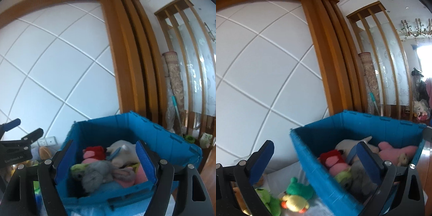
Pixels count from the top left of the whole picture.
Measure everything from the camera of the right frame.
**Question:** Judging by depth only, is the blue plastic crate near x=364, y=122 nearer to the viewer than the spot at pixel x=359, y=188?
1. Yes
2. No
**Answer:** 2

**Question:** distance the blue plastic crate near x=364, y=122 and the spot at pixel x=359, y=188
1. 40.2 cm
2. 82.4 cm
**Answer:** 1

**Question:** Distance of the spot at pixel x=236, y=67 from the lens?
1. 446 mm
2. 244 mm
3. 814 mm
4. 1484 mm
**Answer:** 1

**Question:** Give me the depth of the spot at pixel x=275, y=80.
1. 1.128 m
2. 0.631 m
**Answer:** 2

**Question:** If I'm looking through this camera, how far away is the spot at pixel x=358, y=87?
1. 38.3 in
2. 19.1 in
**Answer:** 1

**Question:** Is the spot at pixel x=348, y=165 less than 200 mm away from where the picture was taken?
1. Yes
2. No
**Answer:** 2

